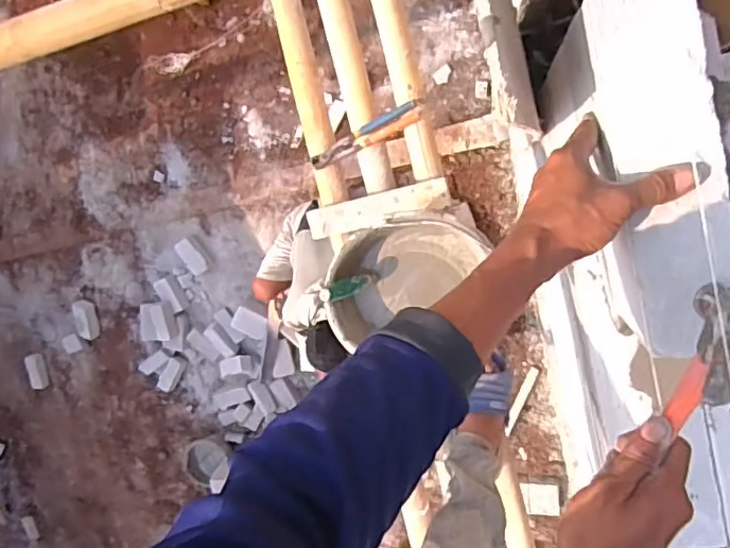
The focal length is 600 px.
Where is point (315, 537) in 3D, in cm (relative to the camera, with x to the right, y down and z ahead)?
(-2.3, 12.3, 28.0)

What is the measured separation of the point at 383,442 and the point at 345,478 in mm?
31

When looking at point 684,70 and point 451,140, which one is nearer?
point 684,70

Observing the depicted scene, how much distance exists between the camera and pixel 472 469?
101.2 cm

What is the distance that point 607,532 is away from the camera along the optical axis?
41.8cm

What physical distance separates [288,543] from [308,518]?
1.5cm

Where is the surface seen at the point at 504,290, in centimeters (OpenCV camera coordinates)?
(9.7, 1.1, 41.5)

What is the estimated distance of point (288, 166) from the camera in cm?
292.2

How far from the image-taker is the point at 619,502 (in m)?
0.420

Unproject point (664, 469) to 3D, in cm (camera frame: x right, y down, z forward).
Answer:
(21.3, 13.9, 42.6)

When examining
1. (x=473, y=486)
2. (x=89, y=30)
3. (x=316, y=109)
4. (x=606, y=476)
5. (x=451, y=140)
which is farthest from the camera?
(x=451, y=140)

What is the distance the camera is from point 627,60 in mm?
457

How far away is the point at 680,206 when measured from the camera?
1.518 ft

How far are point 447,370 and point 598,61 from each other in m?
0.282

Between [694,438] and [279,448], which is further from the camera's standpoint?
[694,438]

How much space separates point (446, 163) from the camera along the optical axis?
9.086ft

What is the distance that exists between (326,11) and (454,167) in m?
1.726

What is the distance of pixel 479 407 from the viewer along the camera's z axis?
42.50 inches

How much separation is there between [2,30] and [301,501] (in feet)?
4.752

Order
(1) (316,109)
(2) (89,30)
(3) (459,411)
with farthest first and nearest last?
1. (2) (89,30)
2. (1) (316,109)
3. (3) (459,411)

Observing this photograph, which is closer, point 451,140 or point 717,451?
point 717,451

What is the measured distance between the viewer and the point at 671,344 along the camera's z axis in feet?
1.566

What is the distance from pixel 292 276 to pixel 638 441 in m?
2.248
